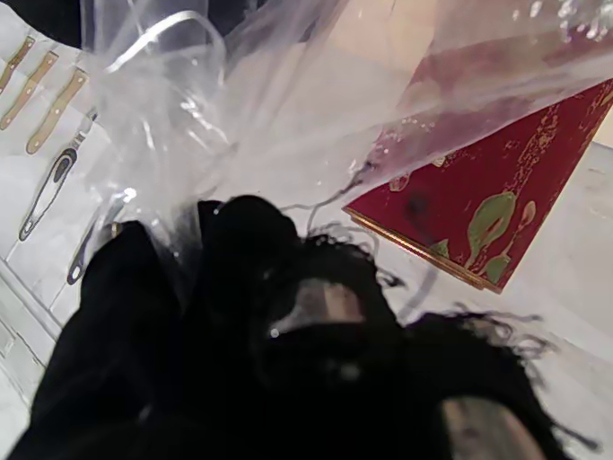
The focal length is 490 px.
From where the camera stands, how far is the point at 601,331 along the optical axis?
440mm

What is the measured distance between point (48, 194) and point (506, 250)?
62.1cm

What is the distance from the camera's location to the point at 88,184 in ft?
2.09

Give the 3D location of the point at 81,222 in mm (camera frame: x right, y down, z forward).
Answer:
(-300, -10, 630)

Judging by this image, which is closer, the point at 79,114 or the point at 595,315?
the point at 595,315

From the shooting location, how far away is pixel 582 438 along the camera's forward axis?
422 mm

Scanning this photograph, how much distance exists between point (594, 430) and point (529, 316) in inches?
3.95

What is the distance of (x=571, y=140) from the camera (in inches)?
9.84

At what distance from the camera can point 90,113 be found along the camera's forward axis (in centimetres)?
67.1

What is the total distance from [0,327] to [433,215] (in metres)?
0.63

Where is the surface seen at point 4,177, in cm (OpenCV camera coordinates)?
(-45.5, -7.9, 69.9)

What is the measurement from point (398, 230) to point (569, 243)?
11.74 inches

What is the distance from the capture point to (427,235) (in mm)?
237

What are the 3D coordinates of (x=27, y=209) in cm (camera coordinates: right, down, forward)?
(-39.9, -2.9, 66.8)

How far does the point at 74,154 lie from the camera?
660 mm

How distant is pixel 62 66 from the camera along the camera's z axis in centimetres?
72.6

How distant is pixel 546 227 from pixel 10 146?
2.388 feet

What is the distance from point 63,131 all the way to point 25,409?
0.38 m

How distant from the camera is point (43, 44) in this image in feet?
2.50
